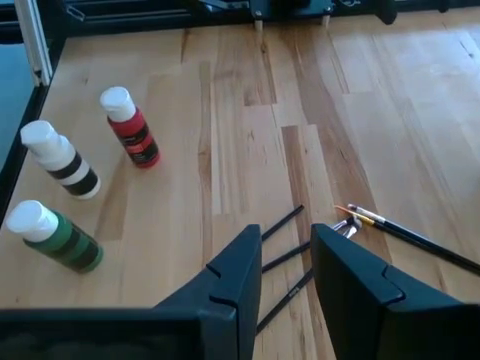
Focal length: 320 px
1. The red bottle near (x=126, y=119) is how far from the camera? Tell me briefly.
Approximately 314 mm.
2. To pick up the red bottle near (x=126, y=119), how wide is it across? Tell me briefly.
Around 32 mm across.
